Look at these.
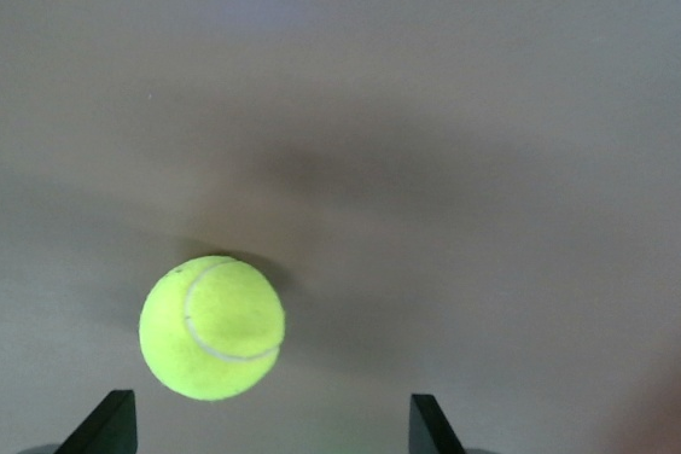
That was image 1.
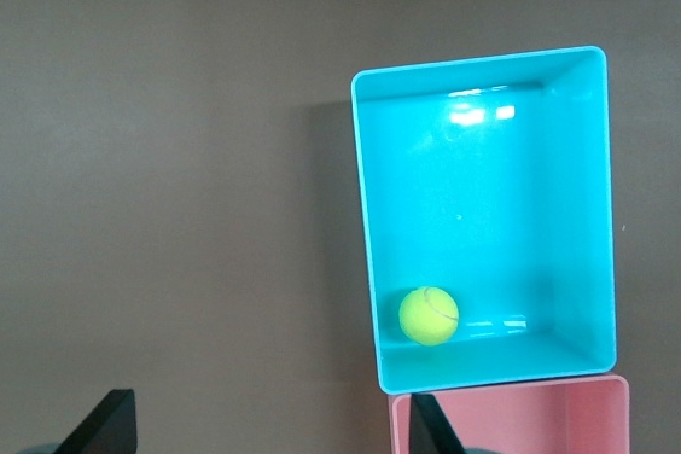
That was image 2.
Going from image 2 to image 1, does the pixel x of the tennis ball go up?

no

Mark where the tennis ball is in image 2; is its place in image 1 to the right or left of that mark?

left

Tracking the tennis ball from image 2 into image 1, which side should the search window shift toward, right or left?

left

